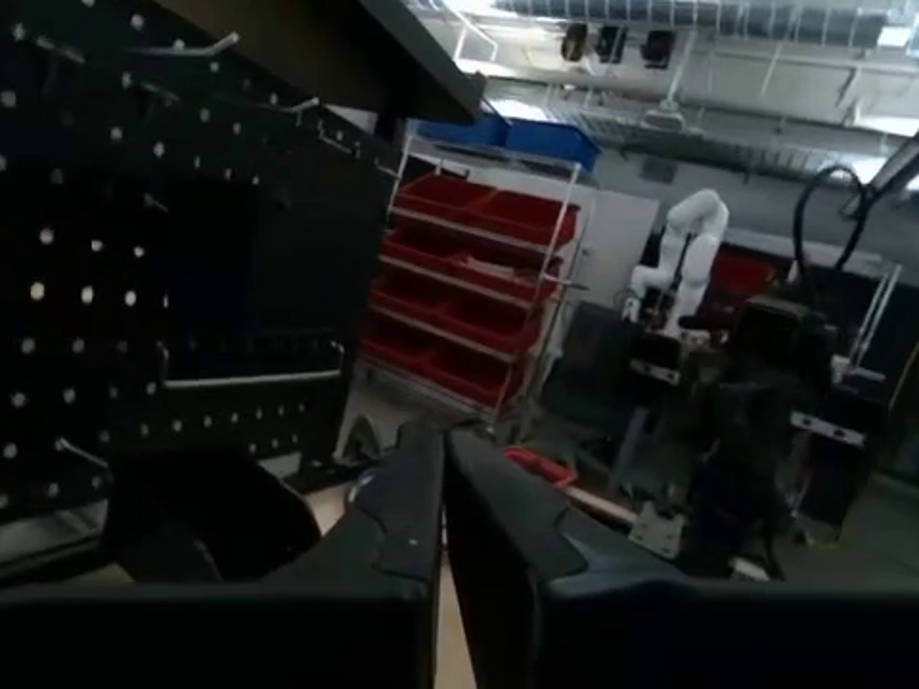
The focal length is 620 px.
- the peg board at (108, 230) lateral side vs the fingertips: left
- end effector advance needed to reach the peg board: 27.7 centimeters
